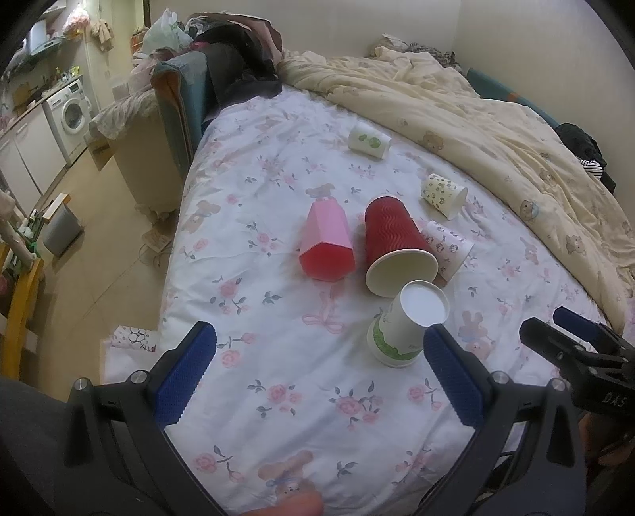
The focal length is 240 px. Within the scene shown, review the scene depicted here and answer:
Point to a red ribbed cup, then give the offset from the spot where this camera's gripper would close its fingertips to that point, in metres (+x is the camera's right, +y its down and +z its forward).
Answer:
(395,242), offset (0.082, -0.048, 0.123)

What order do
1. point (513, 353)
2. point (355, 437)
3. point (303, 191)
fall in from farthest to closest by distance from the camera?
point (303, 191)
point (513, 353)
point (355, 437)

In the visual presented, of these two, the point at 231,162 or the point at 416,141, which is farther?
the point at 416,141

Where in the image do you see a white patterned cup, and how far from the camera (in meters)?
(451, 248), 0.282 meters

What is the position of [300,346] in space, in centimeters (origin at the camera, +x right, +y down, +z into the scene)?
(-1.9, 9.5, 24.3)

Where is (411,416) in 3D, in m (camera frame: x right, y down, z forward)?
(0.096, 0.168, 0.201)

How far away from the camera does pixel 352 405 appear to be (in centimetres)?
20.8

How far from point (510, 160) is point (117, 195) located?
5.804ft

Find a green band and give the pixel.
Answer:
[385,346]

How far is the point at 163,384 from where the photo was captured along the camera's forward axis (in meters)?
0.060

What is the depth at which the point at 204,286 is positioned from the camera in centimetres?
25.8

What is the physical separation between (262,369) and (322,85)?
2.679 ft

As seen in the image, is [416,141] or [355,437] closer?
[355,437]

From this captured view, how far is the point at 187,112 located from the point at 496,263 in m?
0.661

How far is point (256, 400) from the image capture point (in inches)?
7.86

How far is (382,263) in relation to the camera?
0.253 metres

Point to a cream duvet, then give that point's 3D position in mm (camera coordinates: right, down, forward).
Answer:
(496,119), at (666, -508, 629)

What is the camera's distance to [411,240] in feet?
0.830

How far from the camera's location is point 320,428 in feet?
0.616

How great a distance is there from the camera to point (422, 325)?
0.620 feet

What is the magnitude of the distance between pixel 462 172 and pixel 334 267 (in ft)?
1.420

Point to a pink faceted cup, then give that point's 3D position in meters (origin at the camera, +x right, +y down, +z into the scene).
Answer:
(328,240), at (0.010, -0.015, 0.259)

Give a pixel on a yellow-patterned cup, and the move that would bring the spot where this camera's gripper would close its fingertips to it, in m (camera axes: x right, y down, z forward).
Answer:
[445, 195], offset (0.218, -0.138, 0.244)
